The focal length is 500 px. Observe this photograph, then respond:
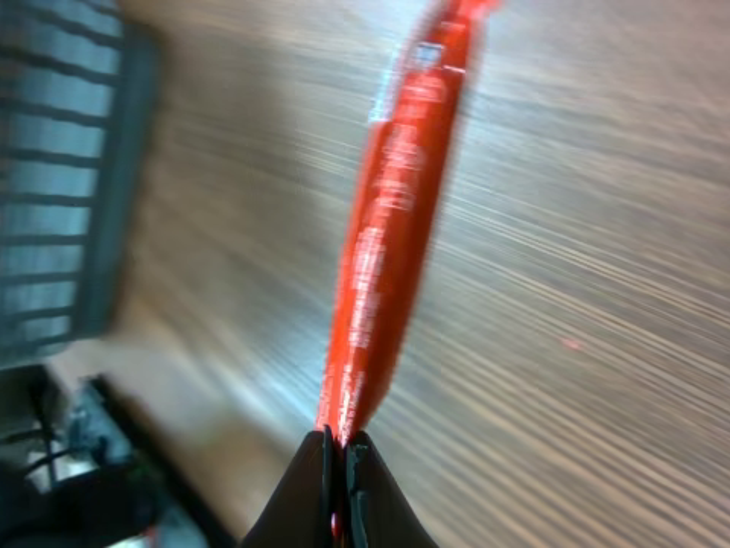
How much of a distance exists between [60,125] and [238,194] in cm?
14.5

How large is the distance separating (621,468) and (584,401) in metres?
0.031

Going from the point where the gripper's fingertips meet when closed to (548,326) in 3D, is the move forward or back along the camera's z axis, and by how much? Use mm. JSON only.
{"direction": "forward", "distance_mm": 146}

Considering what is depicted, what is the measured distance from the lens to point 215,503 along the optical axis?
392 mm

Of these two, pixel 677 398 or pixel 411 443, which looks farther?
pixel 411 443

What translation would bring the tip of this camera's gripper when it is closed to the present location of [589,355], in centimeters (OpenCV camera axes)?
(10.7, 0.3, 13.6)

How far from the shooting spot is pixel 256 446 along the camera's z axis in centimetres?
36.3

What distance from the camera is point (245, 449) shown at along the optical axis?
1.214 ft

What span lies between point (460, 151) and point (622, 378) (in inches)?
5.34

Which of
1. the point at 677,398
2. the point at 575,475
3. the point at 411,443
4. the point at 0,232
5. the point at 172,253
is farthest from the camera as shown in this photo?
the point at 172,253

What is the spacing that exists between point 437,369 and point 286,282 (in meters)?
0.125

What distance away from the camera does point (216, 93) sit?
1.271 ft

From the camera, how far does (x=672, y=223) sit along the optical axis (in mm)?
212

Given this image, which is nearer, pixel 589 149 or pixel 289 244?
pixel 589 149

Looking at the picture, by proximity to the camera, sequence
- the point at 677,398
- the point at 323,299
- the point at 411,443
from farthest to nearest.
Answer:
the point at 323,299
the point at 411,443
the point at 677,398

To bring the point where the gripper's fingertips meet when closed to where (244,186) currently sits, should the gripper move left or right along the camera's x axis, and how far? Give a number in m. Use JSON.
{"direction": "left", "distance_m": 0.086}

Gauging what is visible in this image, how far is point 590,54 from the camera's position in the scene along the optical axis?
0.230 metres

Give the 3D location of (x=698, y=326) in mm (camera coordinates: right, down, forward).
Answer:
(136, 21, 207)

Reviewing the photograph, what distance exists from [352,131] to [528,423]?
0.195m

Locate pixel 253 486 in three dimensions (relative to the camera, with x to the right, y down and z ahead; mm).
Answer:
(-84, 159, 364)

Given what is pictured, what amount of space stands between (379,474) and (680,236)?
193mm

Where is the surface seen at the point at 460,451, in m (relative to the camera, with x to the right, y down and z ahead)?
(0.051, 0.095, 0.268)

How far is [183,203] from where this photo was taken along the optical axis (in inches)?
16.32

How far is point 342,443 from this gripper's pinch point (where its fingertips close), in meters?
0.008

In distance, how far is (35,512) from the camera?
1.036 ft

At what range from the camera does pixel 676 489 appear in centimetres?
21.1
